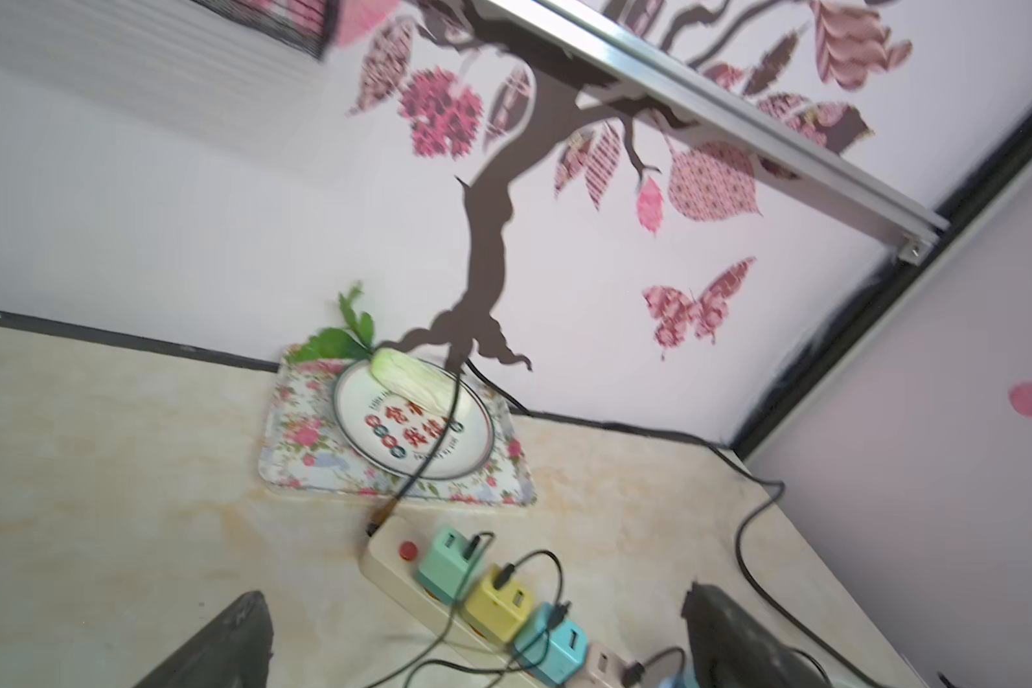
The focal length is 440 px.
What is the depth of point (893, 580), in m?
0.631
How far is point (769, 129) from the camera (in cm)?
49.3
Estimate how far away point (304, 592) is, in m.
0.343
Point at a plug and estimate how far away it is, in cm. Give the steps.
Location: (565, 652)
Opposite edges: (525, 664), (576, 625)
Size in the image = √((576 − 525)² + (664 − 625)²) = 64 px
Physical size ≈ 4.6 cm
Depth = focal length × physical size / size in the image = 440 × 4.6 / 64 = 31.6 cm
